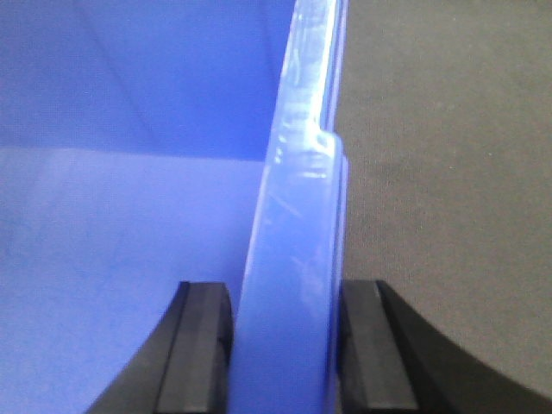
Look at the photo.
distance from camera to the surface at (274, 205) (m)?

about 0.114 m

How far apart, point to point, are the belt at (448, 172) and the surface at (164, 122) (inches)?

about 13.4 in

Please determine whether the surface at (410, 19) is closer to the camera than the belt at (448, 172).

nope

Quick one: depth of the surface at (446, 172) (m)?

about 0.497 m

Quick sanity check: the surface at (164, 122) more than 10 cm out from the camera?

yep

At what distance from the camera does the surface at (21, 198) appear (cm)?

about 33.8 cm

